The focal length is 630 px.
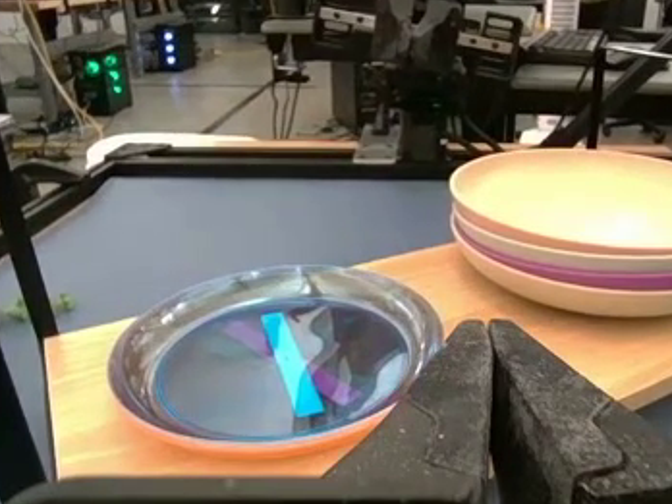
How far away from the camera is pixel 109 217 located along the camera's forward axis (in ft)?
2.216

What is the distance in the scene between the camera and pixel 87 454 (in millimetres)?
283

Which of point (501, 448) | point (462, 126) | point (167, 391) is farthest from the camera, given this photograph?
point (462, 126)

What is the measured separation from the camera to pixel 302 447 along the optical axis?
0.257 m

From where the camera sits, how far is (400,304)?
34.5 cm

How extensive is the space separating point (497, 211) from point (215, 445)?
0.840 ft

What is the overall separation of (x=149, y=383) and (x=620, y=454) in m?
0.277

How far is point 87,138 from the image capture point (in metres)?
3.939

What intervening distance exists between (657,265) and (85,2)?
176.06 inches

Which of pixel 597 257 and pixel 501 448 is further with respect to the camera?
pixel 597 257

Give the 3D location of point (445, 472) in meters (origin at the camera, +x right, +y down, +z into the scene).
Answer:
(0.010, 0.020, 0.057)

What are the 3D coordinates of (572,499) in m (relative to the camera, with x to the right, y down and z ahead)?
(0.023, 0.024, 0.058)

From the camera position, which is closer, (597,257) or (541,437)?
(541,437)

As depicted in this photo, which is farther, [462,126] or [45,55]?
[45,55]

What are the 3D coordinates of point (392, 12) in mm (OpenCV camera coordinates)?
(49, -202, 524)

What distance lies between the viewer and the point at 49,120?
4.020 metres

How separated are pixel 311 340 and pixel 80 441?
0.370 feet

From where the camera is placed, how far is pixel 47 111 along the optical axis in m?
4.019

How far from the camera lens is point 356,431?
0.867ft

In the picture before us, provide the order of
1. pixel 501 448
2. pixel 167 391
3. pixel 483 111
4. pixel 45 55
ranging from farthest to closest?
pixel 45 55, pixel 483 111, pixel 167 391, pixel 501 448

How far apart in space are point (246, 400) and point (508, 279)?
0.514 feet

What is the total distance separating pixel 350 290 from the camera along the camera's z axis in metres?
0.369

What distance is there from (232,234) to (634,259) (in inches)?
15.69
